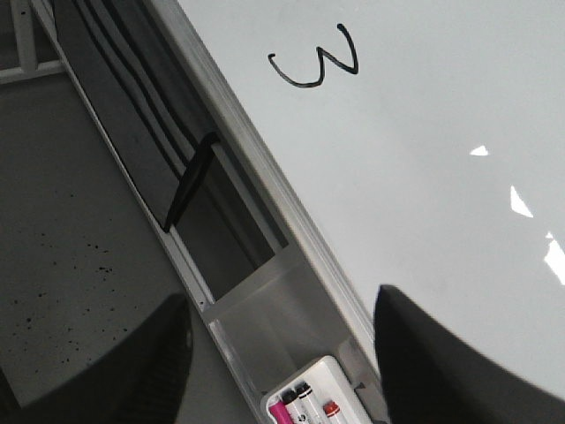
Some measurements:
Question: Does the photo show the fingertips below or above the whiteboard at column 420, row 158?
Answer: below

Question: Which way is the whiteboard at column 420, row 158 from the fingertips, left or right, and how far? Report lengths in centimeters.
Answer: right 8.9 centimeters

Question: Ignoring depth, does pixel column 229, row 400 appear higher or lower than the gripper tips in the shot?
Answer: lower

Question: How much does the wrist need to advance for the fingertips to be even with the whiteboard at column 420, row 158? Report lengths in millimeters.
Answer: about 174 millimeters

